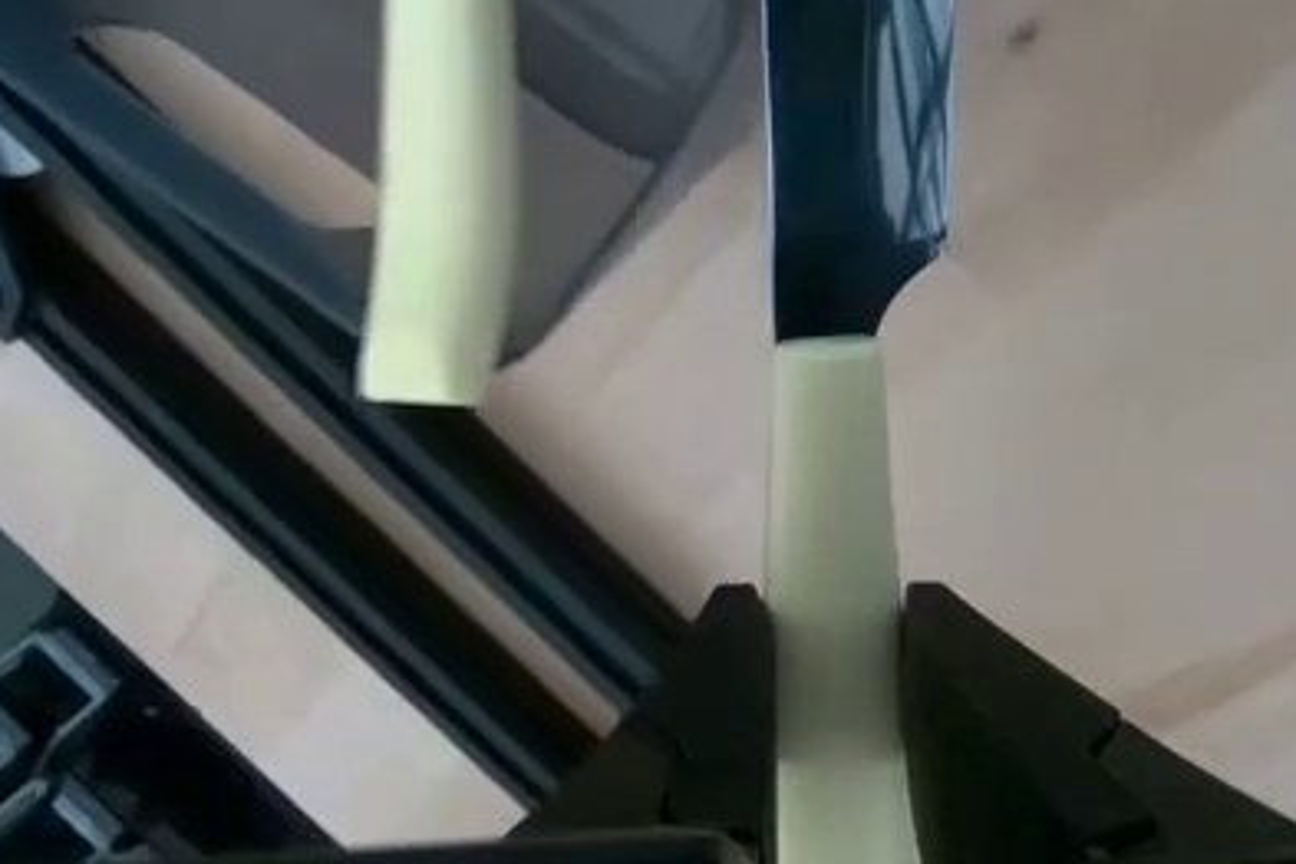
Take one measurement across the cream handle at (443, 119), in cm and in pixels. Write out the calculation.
Actual span ≈ 1.7 cm
Endpoints: (383, 116), (515, 123)
Span in pixels = √((515 − 383)² + (123 − 116)²) = 132 px
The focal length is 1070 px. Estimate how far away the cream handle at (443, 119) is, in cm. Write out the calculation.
Depth = focal length × actual span ÷ span in pixels = 1070 × 1.7 ÷ 132 = 13.8 cm
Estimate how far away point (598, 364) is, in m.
0.242
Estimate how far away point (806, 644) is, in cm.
9.7
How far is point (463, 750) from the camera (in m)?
0.300
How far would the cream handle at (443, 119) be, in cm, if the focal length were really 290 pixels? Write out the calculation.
Depth = focal length × actual span ÷ span in pixels = 290 × 1.7 ÷ 132 = 3.7 cm
